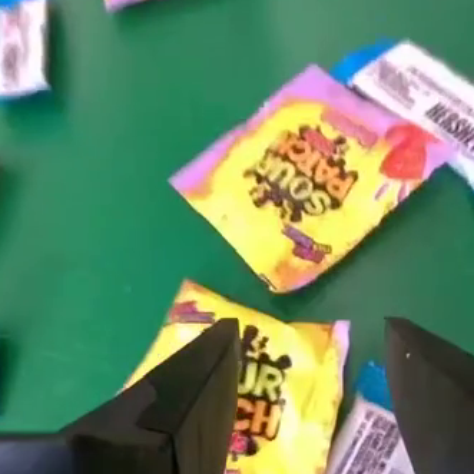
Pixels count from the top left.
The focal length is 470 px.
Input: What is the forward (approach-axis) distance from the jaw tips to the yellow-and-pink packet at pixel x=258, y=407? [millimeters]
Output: 22 mm
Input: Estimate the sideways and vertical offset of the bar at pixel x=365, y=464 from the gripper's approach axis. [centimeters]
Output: Right: 1.6 cm and down: 4.5 cm
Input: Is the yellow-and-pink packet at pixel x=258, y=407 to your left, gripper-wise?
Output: Yep
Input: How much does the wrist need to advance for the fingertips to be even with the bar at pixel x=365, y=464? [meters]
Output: 0.008 m
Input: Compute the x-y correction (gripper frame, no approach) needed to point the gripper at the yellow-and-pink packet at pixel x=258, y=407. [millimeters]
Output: Left: 15 mm and down: 36 mm
